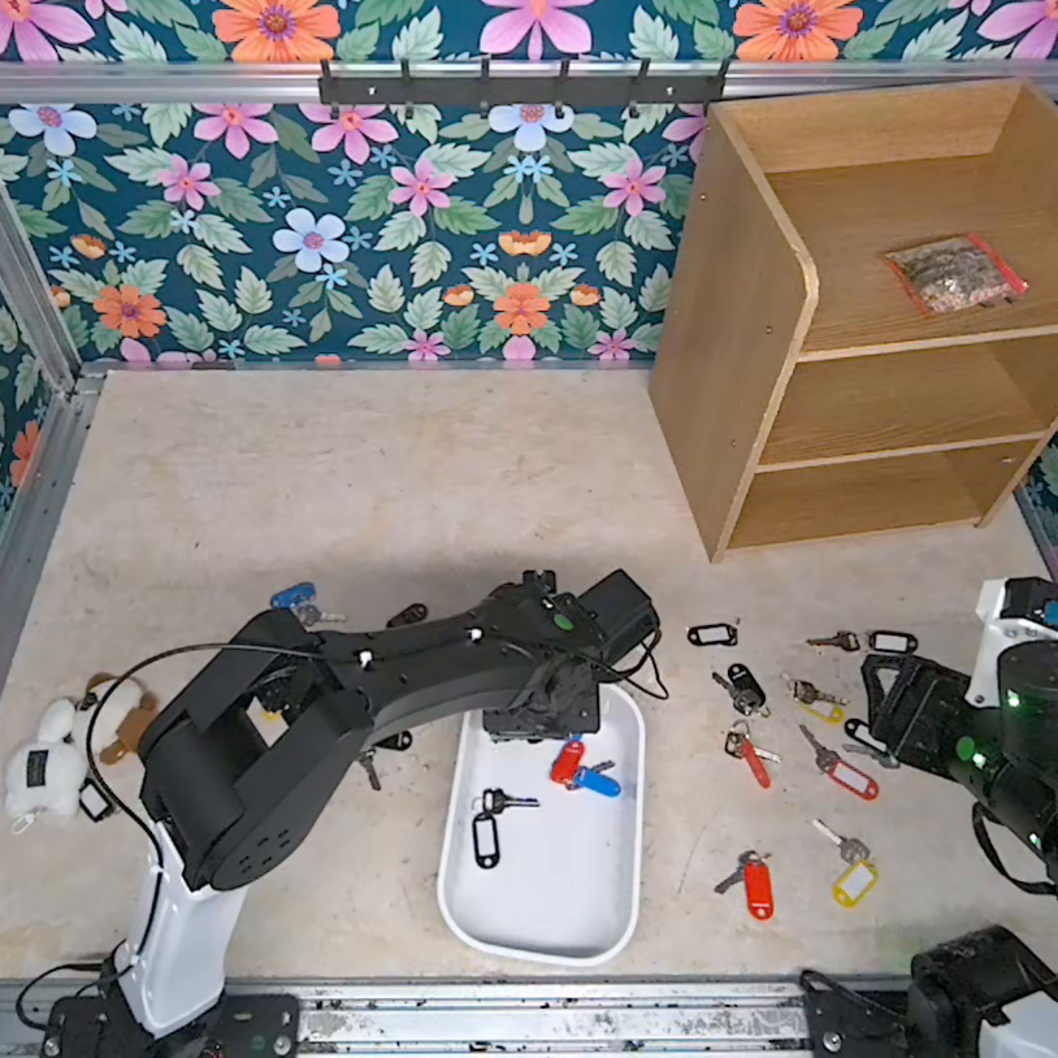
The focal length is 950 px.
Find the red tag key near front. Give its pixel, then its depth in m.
(753, 863), 0.843 m
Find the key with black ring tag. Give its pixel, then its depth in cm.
(746, 696), 93.8 cm
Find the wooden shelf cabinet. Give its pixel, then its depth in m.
(796, 382), 0.823 m
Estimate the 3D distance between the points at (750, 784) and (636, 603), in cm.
28.4
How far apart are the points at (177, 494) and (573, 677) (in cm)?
61.1
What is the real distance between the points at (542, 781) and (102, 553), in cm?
54.1
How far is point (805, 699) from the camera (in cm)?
93.6
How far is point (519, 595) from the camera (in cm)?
68.1
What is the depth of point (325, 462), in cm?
113.9
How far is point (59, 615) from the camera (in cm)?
100.4
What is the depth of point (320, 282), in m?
1.17
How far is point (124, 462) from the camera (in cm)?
113.4
